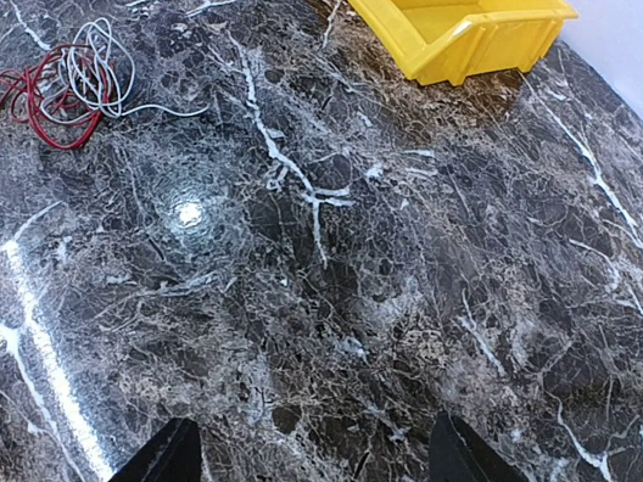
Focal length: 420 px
<question>How far is the spot at (577, 207) from me, looking through this camera (cm)? Digits only.</question>
<answer>29.2</answer>
<question>Give the 3D distance separating the spot at (62, 301) and the spot at (446, 45). [cm] Digits only.</question>
<answer>30.9</answer>
<question>Which object, the spot at (636, 55) or the spot at (382, 278), has more distance to the camera?</question>
<answer>spot at (636, 55)</answer>
